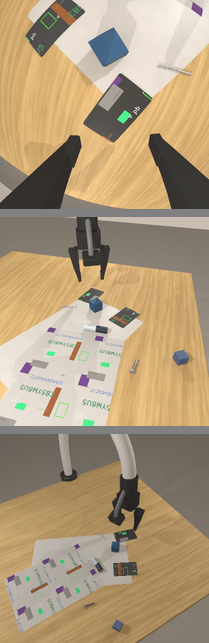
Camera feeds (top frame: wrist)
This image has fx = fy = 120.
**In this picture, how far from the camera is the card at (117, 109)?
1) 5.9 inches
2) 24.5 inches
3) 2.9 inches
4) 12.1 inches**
1) 5.9 inches

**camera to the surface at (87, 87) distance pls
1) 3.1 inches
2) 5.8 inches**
2) 5.8 inches

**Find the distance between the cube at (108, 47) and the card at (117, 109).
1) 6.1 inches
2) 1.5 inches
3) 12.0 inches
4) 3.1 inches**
4) 3.1 inches

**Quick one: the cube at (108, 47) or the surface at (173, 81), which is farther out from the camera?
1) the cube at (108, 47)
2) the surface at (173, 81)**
2) the surface at (173, 81)

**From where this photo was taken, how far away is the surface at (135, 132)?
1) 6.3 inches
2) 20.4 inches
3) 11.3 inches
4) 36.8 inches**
1) 6.3 inches

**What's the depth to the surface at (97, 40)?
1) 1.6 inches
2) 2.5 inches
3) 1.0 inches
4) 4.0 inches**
4) 4.0 inches

